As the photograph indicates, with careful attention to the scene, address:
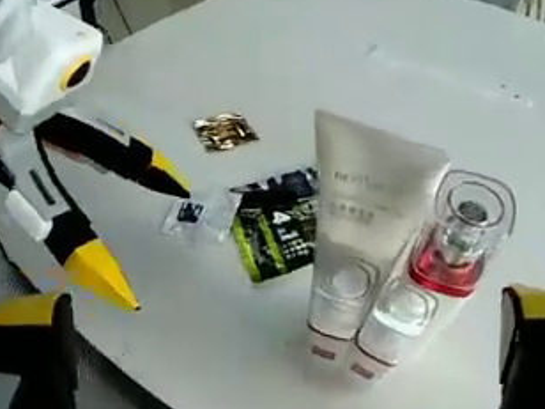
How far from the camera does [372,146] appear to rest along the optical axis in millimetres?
148

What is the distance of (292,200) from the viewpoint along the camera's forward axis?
1.193 ft

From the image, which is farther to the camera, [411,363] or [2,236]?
[2,236]

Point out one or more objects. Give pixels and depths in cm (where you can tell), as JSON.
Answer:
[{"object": "clear pump bottle", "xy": [443, 268]}, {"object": "gold foil square", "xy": [223, 130], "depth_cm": 44.3}, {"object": "cream tube", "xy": [365, 223], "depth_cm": 17.4}, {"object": "dark green-and-black sachet", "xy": [278, 225], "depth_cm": 34.4}]

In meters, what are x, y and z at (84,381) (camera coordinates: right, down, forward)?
(-0.144, 0.145, 0.241)

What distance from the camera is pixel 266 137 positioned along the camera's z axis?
17.10 inches

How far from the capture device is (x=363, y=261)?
18.5cm

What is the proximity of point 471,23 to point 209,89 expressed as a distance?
0.65 meters

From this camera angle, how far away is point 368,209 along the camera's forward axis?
0.17 meters

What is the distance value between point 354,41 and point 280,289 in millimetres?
499

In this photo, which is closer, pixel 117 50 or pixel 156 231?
pixel 156 231

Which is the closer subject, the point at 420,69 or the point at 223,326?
the point at 223,326

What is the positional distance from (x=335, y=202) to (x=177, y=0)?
3.16 m

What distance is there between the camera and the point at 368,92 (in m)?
0.50

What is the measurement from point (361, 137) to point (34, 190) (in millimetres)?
177

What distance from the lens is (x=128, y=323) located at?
27.8cm

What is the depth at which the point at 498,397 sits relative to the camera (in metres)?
0.22

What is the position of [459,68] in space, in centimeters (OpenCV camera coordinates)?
(32.5, -22.4, 55.5)
